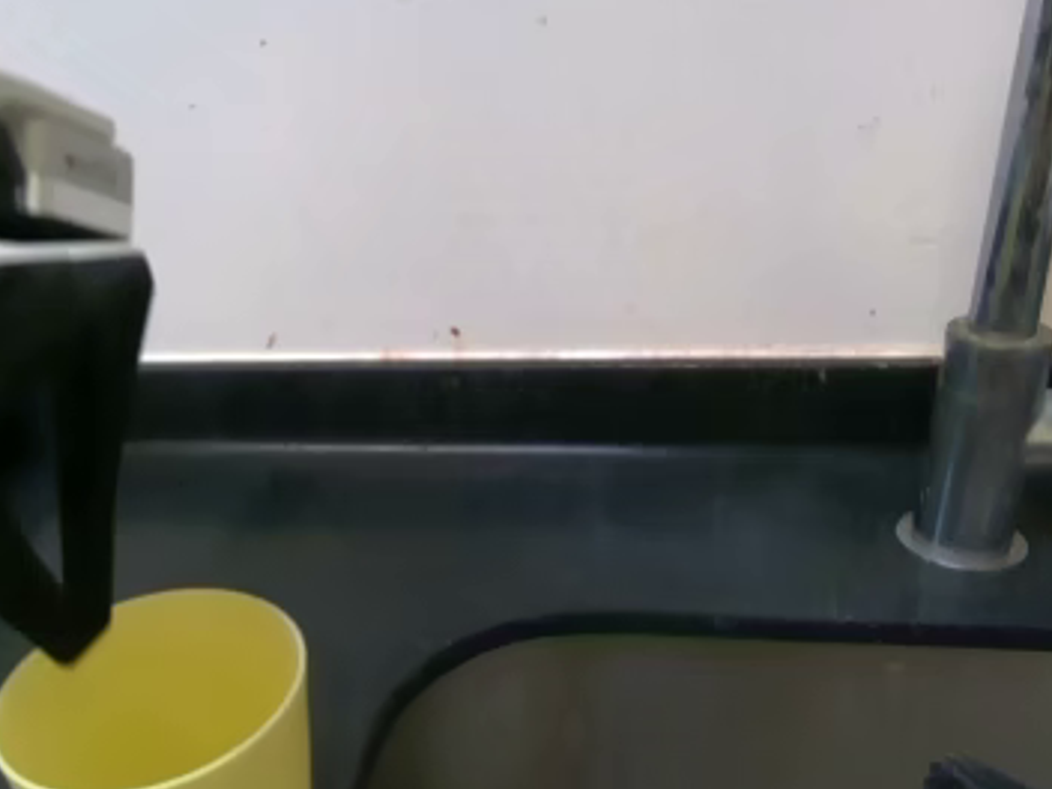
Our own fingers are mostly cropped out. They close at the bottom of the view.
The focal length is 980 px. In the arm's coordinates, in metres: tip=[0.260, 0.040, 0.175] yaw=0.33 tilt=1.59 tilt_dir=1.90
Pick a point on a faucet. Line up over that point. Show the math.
Faucet: at (1020, 243)
Going straight down, the gripper lands: below the picture
Offset right in the picture ~ 0.190 m
Offset up in the picture ~ 0.262 m
Picture right, in the arm's axes = (cos(yaw), sin(yaw)) = (cos(0.33), sin(0.33)) = (0.946, 0.324)
Picture up, in the arm's axes = (-sin(yaw), cos(yaw)) = (-0.324, 0.946)
Move = offset right * picture right + offset up * picture up = 0.190 * (0.946, 0.324) + 0.262 * (-0.324, 0.946) = (0.095, 0.309) m
Target = tip + move = (0.260, 0.040) + (0.095, 0.309) = (0.355, 0.349) m
Length of the move = sqrt(0.095**2 + 0.309**2) = 0.323 m
Lined up before moving (within 0.02 m)? 0.323 >= 0.02, so no
